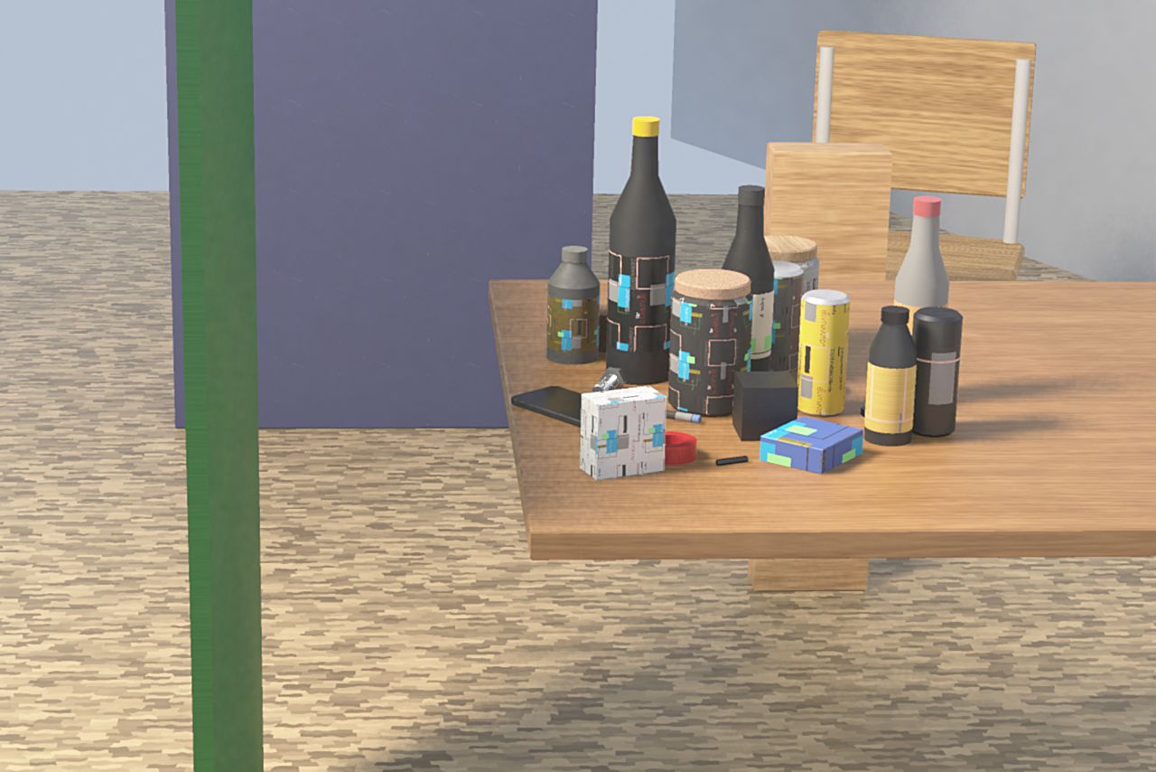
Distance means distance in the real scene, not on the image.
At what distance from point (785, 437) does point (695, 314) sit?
196 millimetres

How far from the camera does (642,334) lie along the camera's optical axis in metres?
2.876

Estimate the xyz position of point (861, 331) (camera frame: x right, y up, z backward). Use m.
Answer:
(0.351, 0.068, -3.135)

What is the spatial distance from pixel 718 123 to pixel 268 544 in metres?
3.698

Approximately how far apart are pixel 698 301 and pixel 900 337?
8.91 inches

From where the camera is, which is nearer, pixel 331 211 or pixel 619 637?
pixel 619 637

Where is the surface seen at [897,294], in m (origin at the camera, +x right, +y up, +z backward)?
(0.356, 0.102, -2.824)

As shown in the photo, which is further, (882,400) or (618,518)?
(882,400)

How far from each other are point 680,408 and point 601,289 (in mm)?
539

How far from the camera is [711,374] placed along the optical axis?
2.763 metres

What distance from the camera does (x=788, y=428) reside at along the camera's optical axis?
2662mm

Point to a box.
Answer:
(811,445)

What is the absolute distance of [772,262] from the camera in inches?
116.43

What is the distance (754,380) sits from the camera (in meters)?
2.715

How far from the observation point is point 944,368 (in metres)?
2.707

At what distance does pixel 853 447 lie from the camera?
104.44 inches

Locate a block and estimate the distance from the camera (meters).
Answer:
(763, 402), 2.694 meters

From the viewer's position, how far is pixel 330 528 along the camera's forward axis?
465.0 centimetres

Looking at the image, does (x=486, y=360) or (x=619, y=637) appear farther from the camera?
(x=486, y=360)
